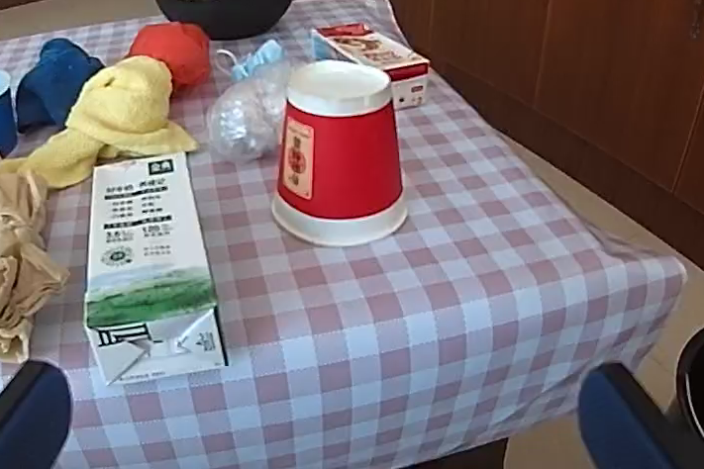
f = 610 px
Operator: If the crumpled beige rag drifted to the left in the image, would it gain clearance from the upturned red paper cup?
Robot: yes
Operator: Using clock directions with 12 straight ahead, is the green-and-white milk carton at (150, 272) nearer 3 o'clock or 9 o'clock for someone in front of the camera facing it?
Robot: 3 o'clock
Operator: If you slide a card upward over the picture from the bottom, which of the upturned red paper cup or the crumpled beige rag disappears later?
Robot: the upturned red paper cup
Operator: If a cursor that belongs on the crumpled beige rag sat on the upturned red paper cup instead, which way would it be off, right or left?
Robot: right
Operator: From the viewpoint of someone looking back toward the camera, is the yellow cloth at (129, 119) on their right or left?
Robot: right
